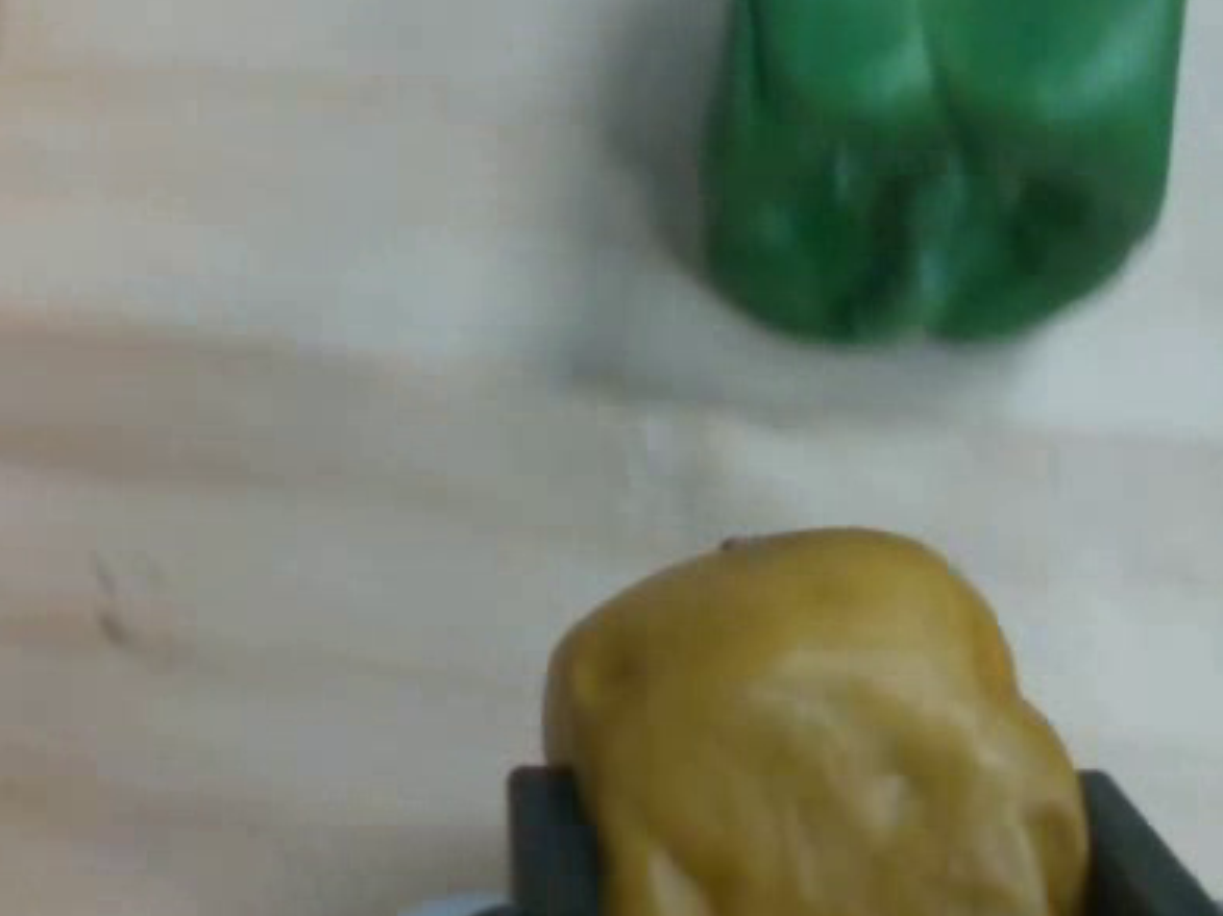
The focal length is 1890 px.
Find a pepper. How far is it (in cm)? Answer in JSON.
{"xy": [943, 45], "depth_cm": 24.2}
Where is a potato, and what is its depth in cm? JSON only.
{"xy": [830, 842], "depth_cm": 15.8}
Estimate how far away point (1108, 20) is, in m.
0.241
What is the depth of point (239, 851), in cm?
27.4
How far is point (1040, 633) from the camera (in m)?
0.277
